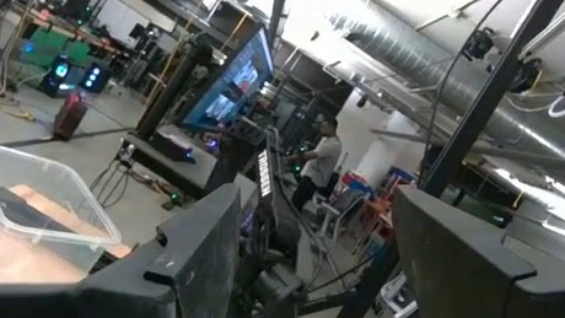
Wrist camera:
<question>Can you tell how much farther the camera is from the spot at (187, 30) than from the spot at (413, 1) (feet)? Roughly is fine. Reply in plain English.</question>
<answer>The extra depth of the spot at (187, 30) over the spot at (413, 1) is 4 feet.</answer>
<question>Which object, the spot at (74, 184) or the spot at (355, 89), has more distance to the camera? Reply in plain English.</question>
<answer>When the spot at (74, 184) and the spot at (355, 89) are compared by camera distance, the farther is the spot at (355, 89).</answer>
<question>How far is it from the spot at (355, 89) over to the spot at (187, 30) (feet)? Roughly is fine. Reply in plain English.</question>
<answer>Going straight from the spot at (355, 89) to the spot at (187, 30) covers 8 feet.</answer>
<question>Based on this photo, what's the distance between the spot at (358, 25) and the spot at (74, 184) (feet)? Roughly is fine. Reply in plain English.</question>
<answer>Going straight from the spot at (358, 25) to the spot at (74, 184) covers 14 feet.</answer>
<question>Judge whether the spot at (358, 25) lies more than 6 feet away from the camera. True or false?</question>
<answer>true</answer>
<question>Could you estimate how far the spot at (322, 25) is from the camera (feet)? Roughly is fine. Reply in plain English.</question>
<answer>The depth at the spot at (322, 25) is 16 feet.</answer>
